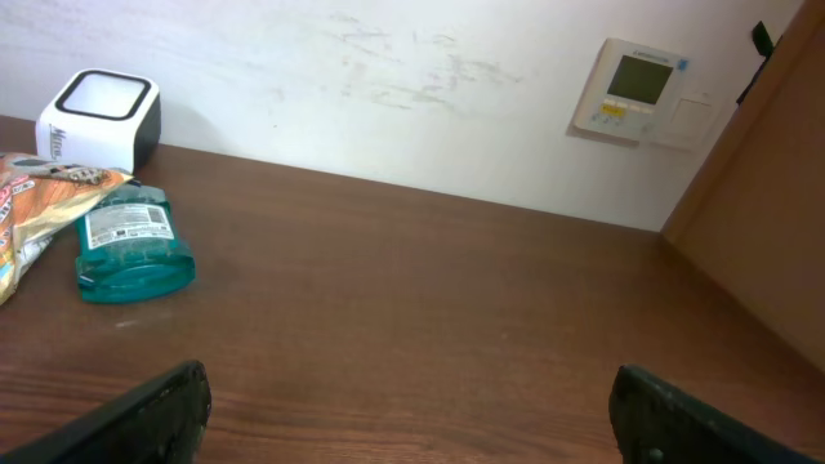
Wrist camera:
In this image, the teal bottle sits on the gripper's left.
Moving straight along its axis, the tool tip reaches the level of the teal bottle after 0.199 metres.
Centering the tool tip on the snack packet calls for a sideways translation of 0.271 metres left.
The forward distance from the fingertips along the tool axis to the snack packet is 0.224 metres.
